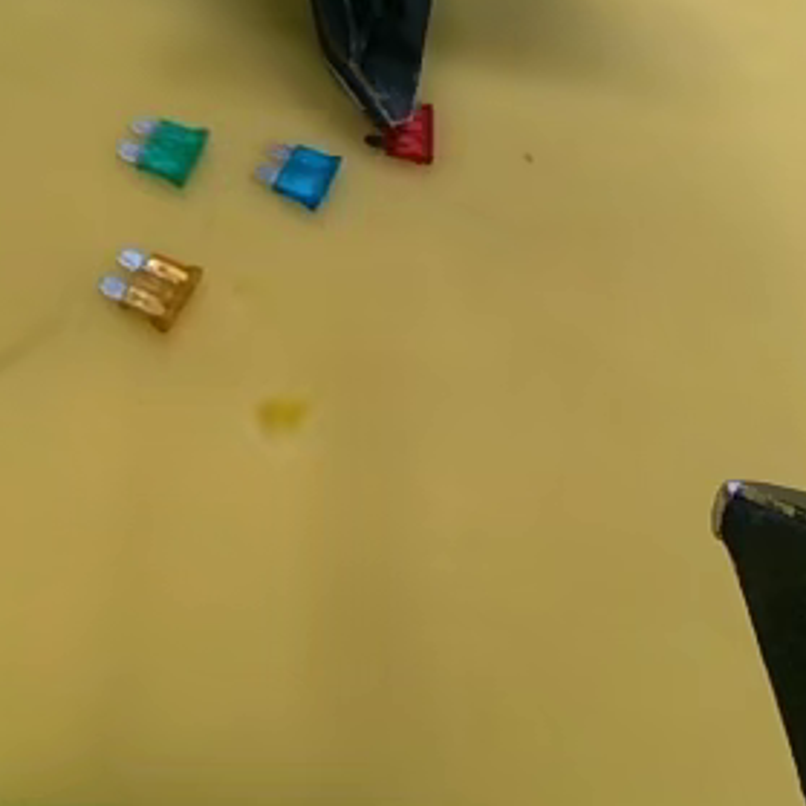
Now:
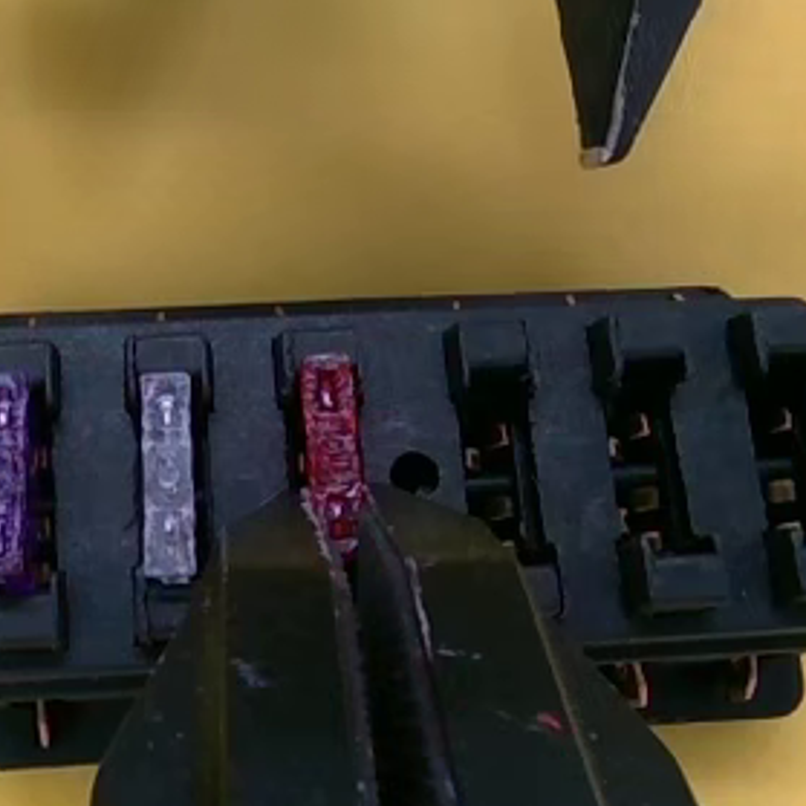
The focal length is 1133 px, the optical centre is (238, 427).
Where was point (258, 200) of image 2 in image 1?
[110, 744]
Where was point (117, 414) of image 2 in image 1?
out of view
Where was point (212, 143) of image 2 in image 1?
[81, 697]
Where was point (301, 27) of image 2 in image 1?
[153, 613]
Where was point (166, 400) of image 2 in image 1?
out of view
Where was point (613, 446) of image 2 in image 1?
out of view
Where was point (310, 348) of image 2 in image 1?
out of view
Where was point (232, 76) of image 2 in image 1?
[100, 647]
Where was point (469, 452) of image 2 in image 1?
out of view
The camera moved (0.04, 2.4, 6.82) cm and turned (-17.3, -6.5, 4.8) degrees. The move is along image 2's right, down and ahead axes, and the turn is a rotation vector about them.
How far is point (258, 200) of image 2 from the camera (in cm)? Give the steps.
Match in image 1: (110, 744)
Lens distortion: small
With the camera's turn undone = (110, 744) rotated by (17.3, 6.5, -4.8) degrees = (254, 397)
Disparity in y = 397 - 200 = 197 px
Pixels from centre = 397 - 427 = -30 px
Depth = (focal length · move down - pixels from centre · move ahead) / disparity = (1133 · 2.4 - (-30) · 6.82) / 197 = (2719.2 - (-204.6)) / 197 = 2923.8 / 197 = 14.8 cm
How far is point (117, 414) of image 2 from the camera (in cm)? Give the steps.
Match in image 1: out of view, so can't triangulate
Depth by eye ≈ 11.3 cm
